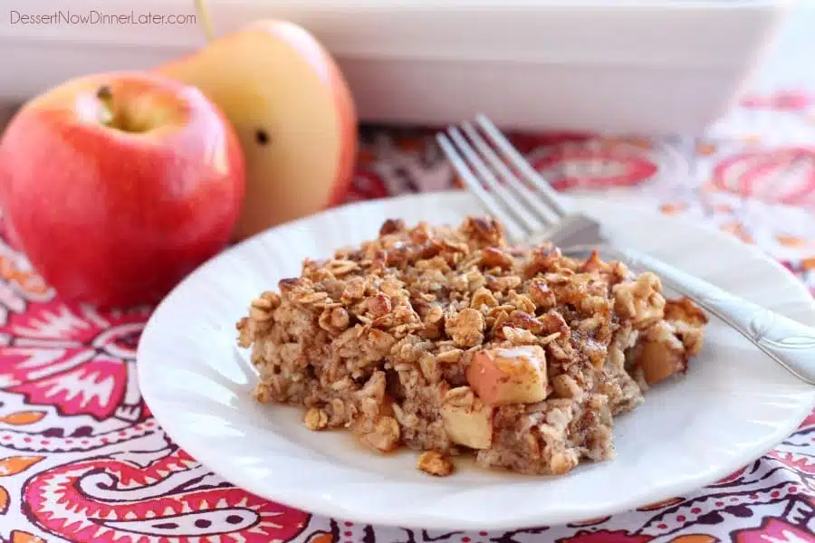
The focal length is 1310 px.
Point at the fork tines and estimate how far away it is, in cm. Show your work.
Pixel: (501, 177)
Endpoints: (452, 126), (546, 225)
Size in the image = √((546 − 452)² + (225 − 126)²) = 137 px
Physical size ≈ 3.8 cm
Depth = focal length × physical size / size in the image = 1310 × 3.8 / 137 = 36.3 cm
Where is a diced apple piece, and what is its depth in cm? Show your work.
Pixel: (509, 375)
Endpoints: (467, 377), (545, 373)
Size in the image = √((545 − 467)² + (377 − 373)²) = 78 px
Physical size ≈ 1.6 cm
Depth = focal length × physical size / size in the image = 1310 × 1.6 / 78 = 26.9 cm
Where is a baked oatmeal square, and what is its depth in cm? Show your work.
Pixel: (469, 347)
Endpoints: (241, 337), (694, 355)
Size in the image = √((694 − 241)² + (355 − 337)²) = 453 px
Physical size ≈ 9.7 cm
Depth = focal length × physical size / size in the image = 1310 × 9.7 / 453 = 28.1 cm
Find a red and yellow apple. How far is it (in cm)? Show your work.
Pixel: (279, 118)
Endpoints: (244, 27), (317, 210)
Size in the image = √((317 − 244)² + (210 − 27)²) = 197 px
Physical size ≈ 5.7 cm
Depth = focal length × physical size / size in the image = 1310 × 5.7 / 197 = 37.9 cm
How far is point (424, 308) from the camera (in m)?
0.28
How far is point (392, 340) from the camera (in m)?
0.28
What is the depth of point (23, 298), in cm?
34.8
